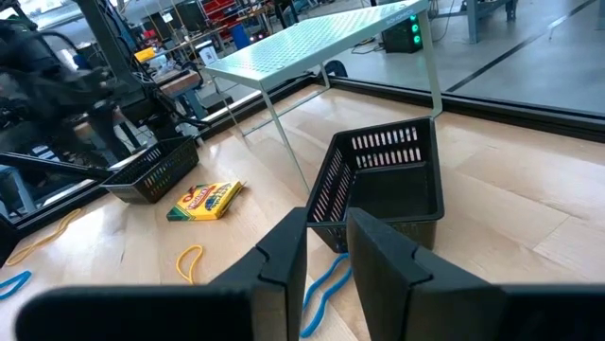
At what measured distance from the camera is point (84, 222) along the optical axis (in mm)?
569

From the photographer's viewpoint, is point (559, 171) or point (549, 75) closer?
point (559, 171)

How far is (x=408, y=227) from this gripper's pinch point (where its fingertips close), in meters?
0.139

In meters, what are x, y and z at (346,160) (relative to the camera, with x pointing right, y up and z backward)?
(0.055, 0.011, -0.372)

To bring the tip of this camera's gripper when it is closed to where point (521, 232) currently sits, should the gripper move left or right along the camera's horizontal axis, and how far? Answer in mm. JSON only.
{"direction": "right", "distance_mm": 163}

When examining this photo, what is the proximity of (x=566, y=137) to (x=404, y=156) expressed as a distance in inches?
6.18

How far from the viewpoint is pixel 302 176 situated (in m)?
0.386

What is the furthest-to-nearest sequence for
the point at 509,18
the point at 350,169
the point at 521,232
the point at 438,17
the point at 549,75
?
the point at 438,17, the point at 509,18, the point at 549,75, the point at 350,169, the point at 521,232

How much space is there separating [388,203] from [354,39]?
0.180 m

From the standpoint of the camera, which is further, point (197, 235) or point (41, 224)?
point (41, 224)

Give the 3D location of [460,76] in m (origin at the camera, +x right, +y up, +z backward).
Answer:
(1.293, 0.753, -2.471)

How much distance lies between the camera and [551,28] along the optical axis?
8.537 ft

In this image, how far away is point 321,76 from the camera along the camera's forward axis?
28.88 inches

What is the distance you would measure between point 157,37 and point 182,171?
3264 millimetres

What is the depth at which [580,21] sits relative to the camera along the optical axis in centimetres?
250.2

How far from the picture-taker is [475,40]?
300.4cm

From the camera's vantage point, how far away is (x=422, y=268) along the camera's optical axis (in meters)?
0.064

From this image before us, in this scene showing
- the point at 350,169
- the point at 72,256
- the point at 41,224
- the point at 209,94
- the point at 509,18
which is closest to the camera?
the point at 350,169

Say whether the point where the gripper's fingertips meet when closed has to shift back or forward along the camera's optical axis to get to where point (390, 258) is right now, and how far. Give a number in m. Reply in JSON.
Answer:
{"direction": "back", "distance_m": 0.039}

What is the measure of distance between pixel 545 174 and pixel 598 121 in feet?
0.244

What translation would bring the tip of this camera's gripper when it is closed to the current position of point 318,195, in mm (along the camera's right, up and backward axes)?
(5, -6, -184)

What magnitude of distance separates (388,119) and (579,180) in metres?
0.251

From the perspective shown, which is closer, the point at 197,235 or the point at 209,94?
the point at 197,235

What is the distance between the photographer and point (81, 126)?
44.4cm

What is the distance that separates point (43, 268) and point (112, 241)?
0.119 meters

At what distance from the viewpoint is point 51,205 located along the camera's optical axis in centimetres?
65.2

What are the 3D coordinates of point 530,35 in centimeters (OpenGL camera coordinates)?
(199.3, 115.9, -263.8)
